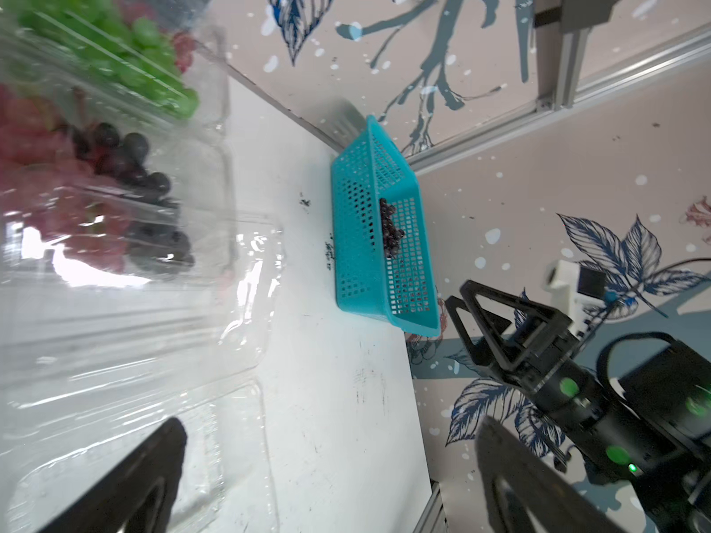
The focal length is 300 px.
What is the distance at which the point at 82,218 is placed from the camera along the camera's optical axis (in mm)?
167

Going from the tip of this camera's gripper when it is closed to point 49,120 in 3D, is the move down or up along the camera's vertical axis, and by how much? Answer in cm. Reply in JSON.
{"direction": "up", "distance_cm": 12.9}

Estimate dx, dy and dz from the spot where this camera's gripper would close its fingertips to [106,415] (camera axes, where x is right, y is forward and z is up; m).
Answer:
(-0.173, 0.109, -0.053)

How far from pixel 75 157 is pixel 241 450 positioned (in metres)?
0.276

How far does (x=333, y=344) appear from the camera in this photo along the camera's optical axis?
47.4 centimetres

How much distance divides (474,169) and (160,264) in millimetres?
710

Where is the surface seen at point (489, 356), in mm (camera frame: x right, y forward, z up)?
(150, 359, -95)

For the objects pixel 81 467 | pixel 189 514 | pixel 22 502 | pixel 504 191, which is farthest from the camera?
pixel 504 191

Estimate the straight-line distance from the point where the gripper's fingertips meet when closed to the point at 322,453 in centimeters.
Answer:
36.1

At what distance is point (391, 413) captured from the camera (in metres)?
0.598

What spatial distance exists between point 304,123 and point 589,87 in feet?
1.833

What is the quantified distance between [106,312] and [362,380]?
403 millimetres

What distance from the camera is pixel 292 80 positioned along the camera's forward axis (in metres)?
0.483

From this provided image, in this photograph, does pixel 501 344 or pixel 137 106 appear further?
pixel 501 344

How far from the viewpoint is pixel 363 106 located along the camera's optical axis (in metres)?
0.585

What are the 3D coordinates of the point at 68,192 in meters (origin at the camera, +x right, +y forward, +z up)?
(-0.166, 0.157, 0.040)

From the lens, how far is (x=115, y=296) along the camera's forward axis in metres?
0.223

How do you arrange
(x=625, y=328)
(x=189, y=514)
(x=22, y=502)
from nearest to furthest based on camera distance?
(x=22, y=502) → (x=189, y=514) → (x=625, y=328)

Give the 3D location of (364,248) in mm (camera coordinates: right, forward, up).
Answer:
(12, 477, 27)

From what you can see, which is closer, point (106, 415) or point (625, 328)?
point (106, 415)

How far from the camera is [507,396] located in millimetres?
668

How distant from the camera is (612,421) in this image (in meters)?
0.292

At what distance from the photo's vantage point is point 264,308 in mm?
361

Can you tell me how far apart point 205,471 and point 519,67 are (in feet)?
2.419

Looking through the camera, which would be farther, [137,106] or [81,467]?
[137,106]

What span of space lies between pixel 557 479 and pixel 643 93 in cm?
80.1

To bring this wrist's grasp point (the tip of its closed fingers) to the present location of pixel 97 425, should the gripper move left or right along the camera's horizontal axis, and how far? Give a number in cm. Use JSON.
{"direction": "left", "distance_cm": 17.5}
